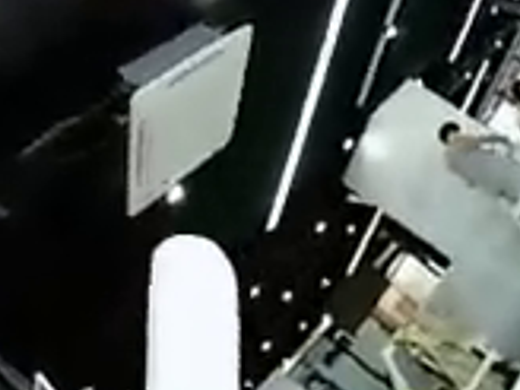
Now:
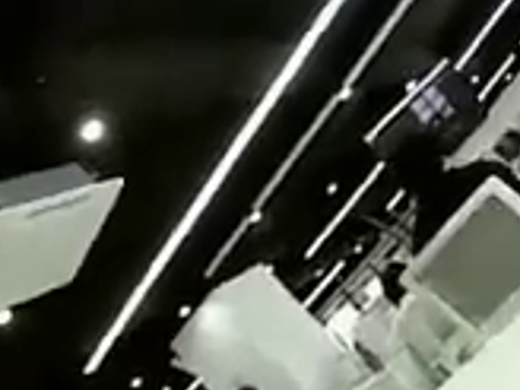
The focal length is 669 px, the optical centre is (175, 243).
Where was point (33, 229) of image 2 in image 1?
[177, 98]
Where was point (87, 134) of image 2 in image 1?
out of view
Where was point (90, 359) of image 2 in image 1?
[269, 215]
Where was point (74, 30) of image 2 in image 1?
out of view
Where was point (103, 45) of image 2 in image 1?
out of view
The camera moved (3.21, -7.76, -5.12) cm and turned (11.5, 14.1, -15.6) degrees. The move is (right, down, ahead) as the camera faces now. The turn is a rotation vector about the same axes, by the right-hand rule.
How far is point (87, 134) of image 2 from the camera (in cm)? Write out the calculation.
Same point in image 1: out of view, so can't triangulate
Depth by eye ≈ 376.2 cm
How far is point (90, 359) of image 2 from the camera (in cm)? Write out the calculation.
Same point in image 1: (269, 215)
Lens distortion: small
Without the rotation = (269, 215) rotated by (-11.5, -14.1, 15.6) degrees = (91, 353)
Shift in y = 353 − 359 = -6 px, too small to triangulate
Depth by eye ≈ 554.7 cm
